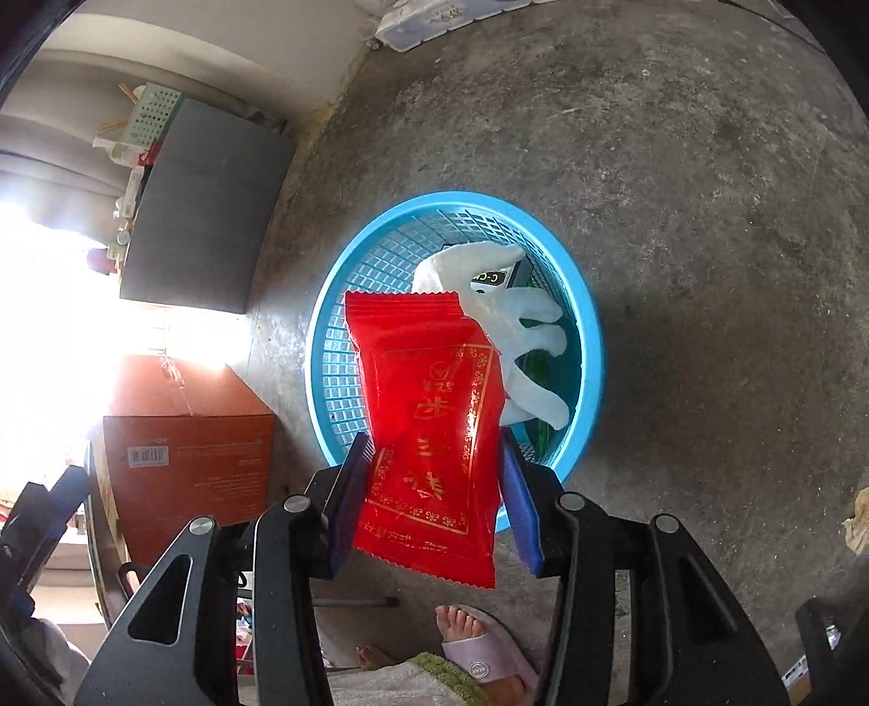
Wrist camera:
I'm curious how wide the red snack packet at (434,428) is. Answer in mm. 44
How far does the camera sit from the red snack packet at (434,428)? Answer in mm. 112
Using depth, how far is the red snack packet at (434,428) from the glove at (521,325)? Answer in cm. 14.0
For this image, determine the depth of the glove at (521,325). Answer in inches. 9.0
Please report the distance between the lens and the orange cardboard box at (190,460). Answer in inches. 22.6
